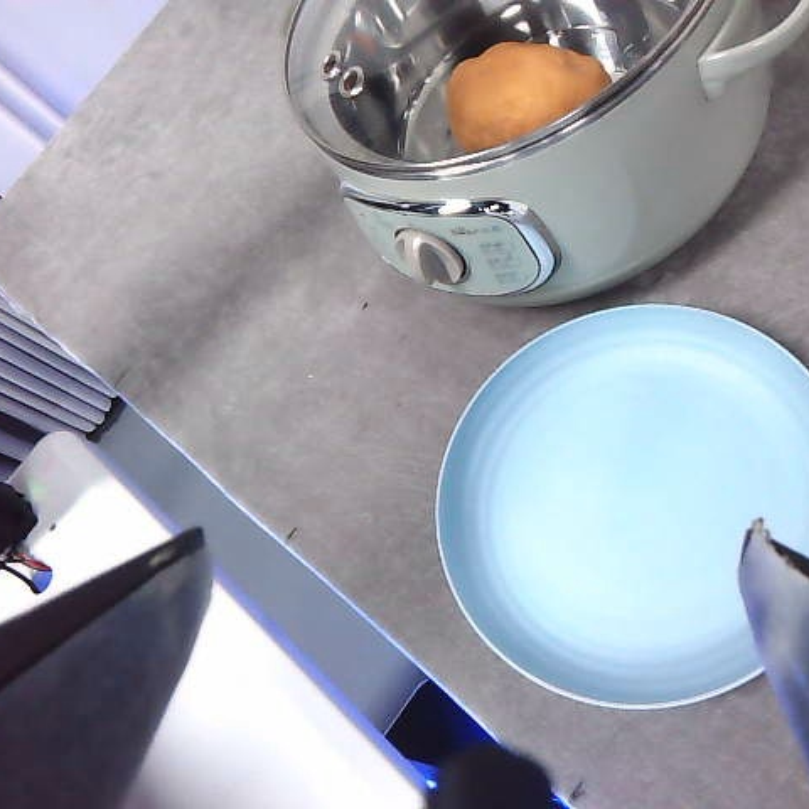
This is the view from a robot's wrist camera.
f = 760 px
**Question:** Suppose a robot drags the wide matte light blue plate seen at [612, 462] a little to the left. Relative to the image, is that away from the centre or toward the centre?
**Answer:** toward the centre

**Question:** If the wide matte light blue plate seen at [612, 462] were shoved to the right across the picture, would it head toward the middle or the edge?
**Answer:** the edge

